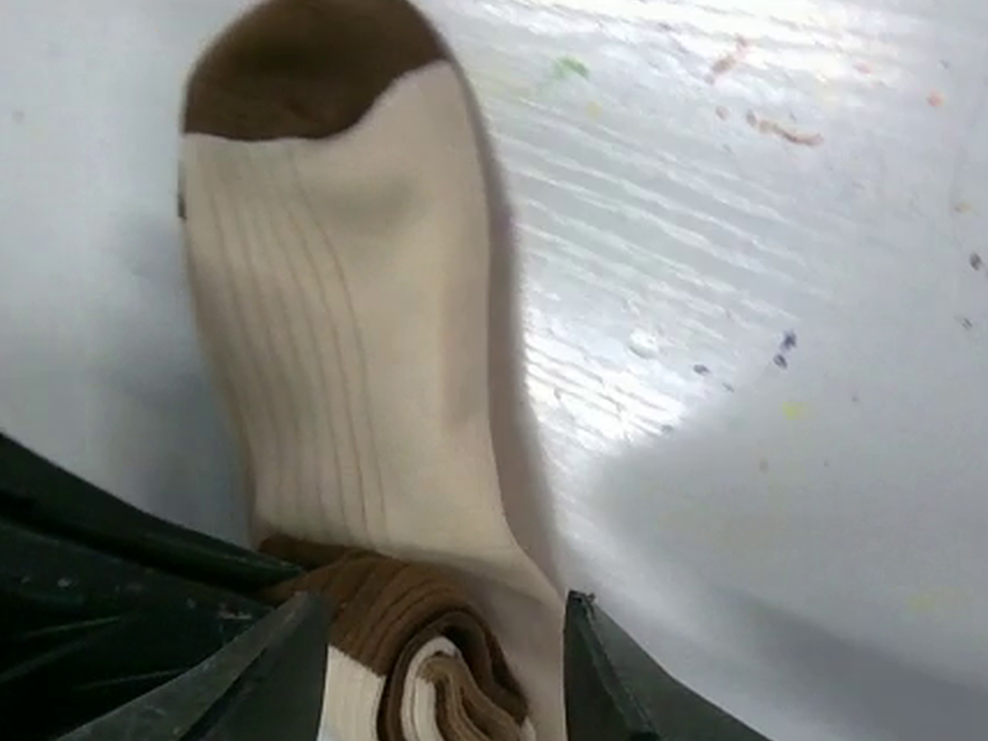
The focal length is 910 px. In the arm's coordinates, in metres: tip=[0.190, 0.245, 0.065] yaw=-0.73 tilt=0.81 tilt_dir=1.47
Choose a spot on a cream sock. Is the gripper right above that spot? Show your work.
Cream sock: pixel (333, 183)
Spot straight below the gripper: (588, 538)
Error right in the image ≈ -0.053 m
Error up in the image ≈ 0.074 m
Image right, in the arm's axes = (cos(yaw), sin(yaw)) = (cos(-0.73), sin(-0.73)) = (0.745, -0.667)
Image up, in the arm's axes = (-sin(yaw), cos(yaw)) = (0.667, 0.745)
Move = error right · image right + error up · image up = -0.053 · (0.745, -0.667) + 0.074 · (0.667, 0.745) = (0.010, 0.090) m
New position = tip + move = (0.190, 0.245) + (0.010, 0.090) = (0.200, 0.335) m
Distance to move = √(0.010² + 0.090²) = 0.091 m
Lined up (within 0.02 m)? 0.091 ≥ 0.02, so no
